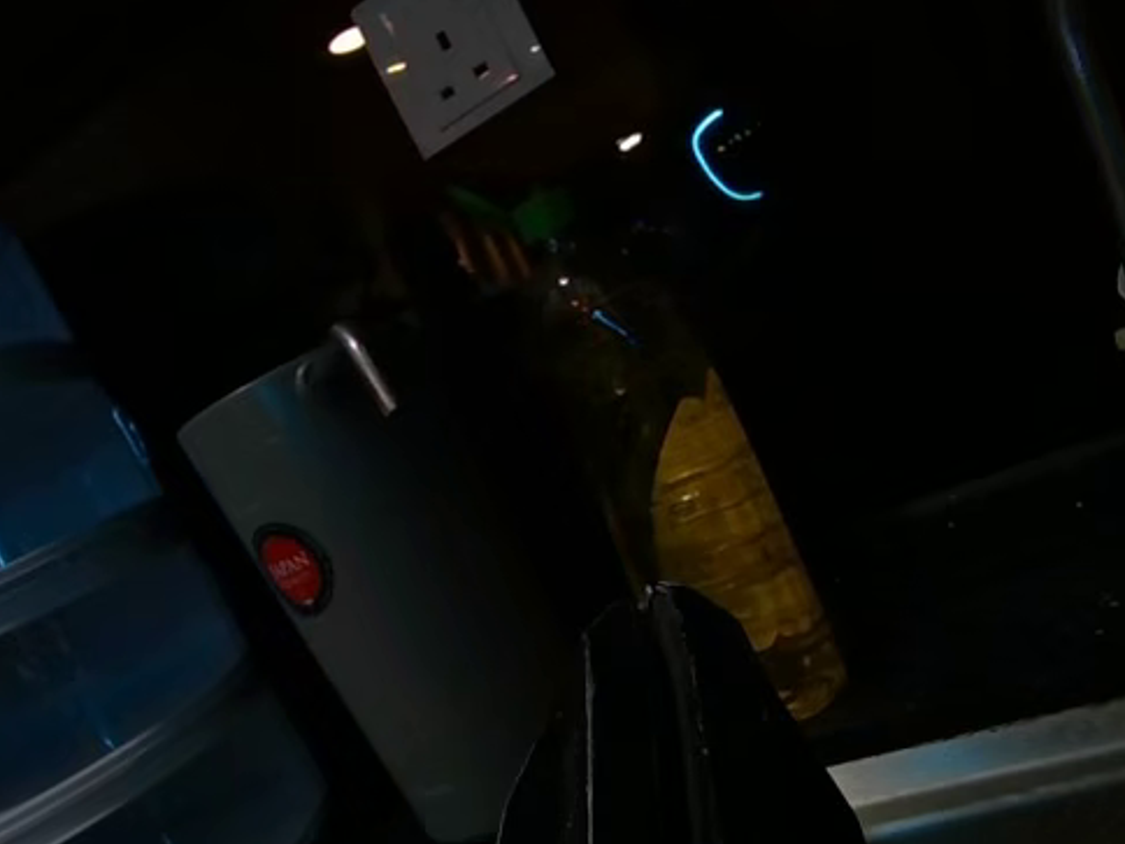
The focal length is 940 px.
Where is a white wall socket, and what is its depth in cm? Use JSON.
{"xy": [459, 54], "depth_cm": 47.8}
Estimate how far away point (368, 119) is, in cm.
50.0
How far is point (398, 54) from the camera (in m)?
0.49
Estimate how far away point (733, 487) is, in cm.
42.9
